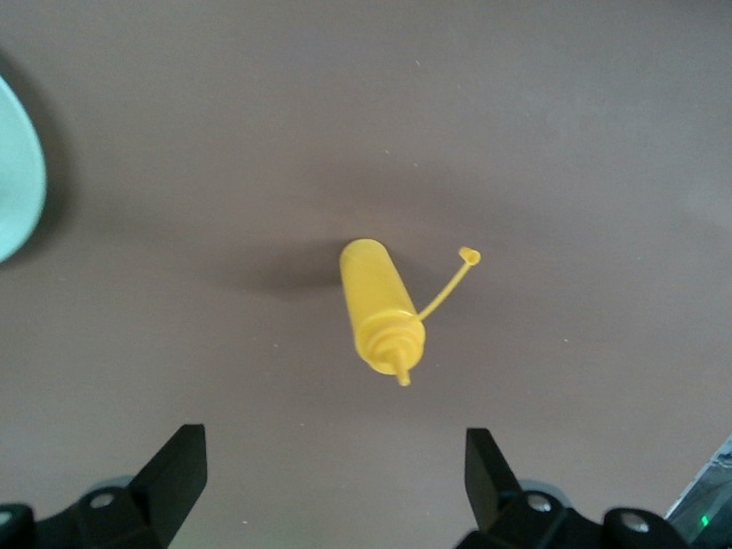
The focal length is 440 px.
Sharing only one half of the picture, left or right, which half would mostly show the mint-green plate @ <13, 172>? left
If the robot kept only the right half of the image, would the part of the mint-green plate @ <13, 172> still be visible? no
